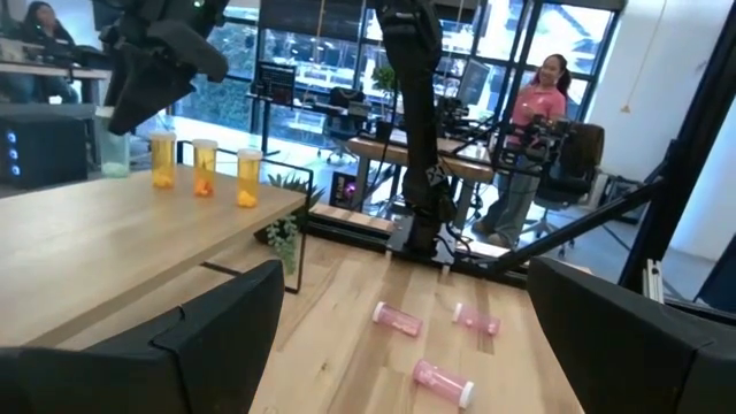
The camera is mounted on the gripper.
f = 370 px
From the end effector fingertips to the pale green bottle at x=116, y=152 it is 14.1 inches.
